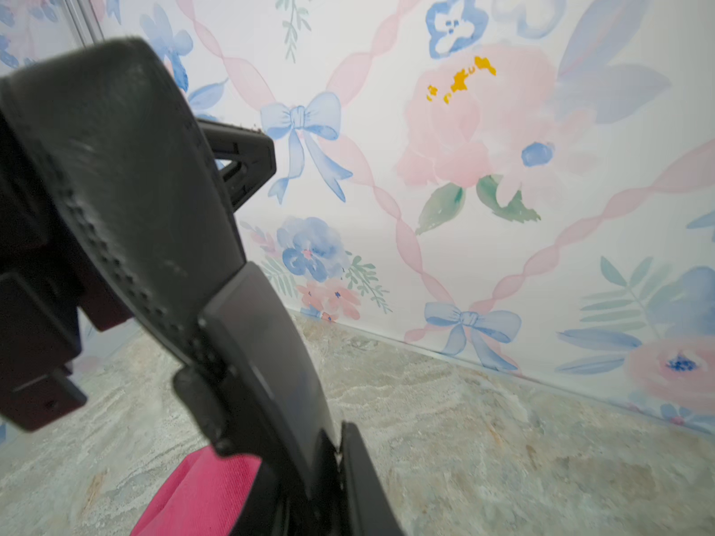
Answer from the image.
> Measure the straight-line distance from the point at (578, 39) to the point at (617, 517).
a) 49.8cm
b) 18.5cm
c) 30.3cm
a) 49.8cm
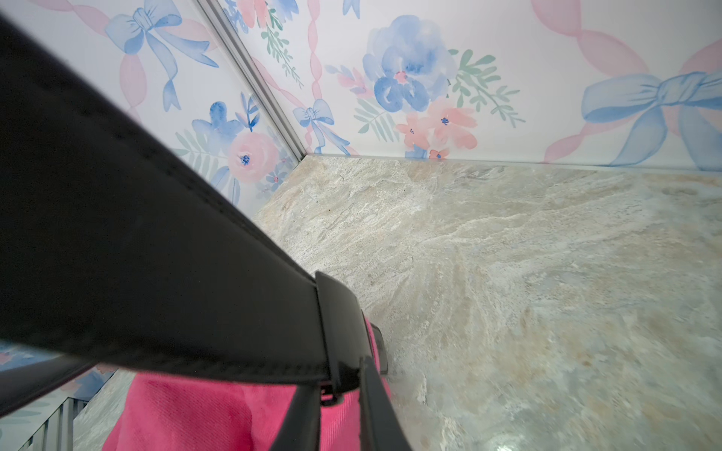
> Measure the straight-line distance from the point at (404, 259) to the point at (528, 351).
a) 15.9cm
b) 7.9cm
a) 15.9cm
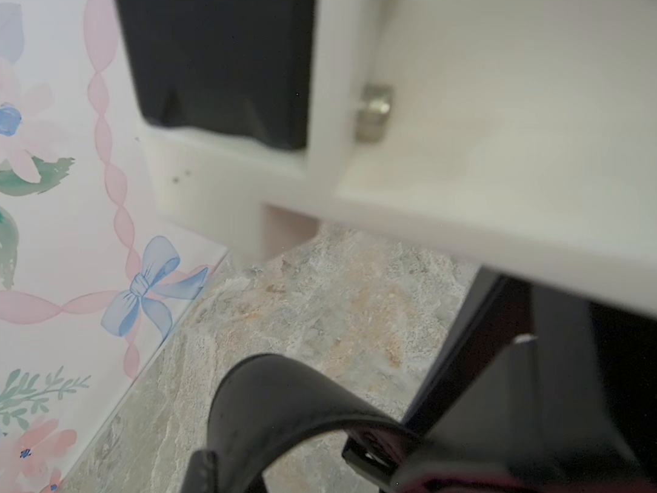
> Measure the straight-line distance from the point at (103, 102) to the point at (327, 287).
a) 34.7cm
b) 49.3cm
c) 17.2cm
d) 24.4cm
a) 34.7cm
